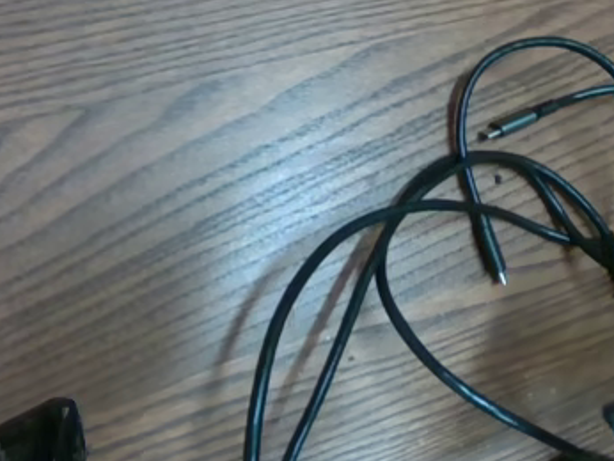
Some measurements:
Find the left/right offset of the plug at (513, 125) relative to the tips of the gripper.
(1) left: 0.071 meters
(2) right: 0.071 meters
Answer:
2
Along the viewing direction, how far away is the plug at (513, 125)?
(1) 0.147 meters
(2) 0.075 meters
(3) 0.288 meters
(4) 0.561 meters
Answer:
3
